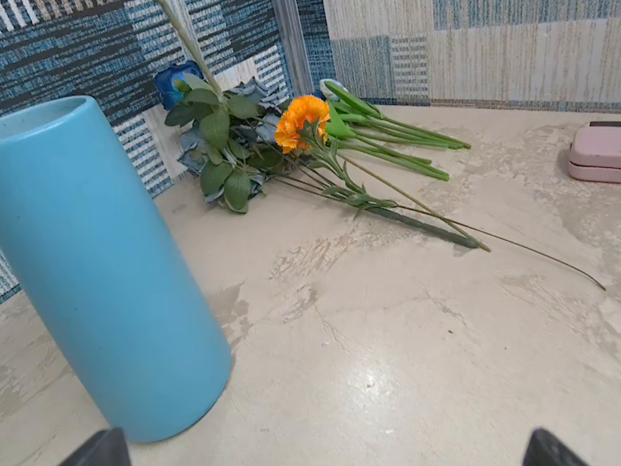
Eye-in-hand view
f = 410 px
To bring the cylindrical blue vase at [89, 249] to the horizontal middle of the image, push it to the right.
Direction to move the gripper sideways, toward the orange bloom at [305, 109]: left.
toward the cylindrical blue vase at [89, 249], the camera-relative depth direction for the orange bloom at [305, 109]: closer
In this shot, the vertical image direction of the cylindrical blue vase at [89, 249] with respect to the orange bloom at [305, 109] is down.
